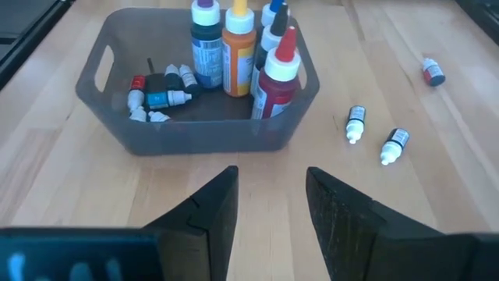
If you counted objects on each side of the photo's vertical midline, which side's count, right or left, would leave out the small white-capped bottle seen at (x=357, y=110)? left
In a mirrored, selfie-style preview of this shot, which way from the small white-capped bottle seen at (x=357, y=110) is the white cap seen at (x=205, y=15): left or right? right
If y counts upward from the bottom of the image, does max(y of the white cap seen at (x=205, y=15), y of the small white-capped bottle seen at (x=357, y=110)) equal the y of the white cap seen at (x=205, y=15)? yes
